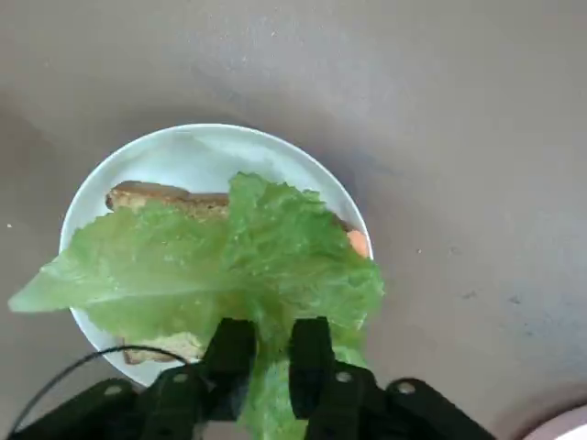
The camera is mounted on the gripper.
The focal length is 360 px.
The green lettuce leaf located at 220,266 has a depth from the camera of 6 inches.
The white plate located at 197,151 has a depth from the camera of 8 inches.
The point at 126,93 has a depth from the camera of 8 inches.
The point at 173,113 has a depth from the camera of 8 inches.
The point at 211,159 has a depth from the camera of 8 inches.
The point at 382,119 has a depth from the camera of 8 inches.
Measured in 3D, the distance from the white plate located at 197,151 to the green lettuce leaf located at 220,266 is 3 inches.
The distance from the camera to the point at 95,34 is 7 inches.
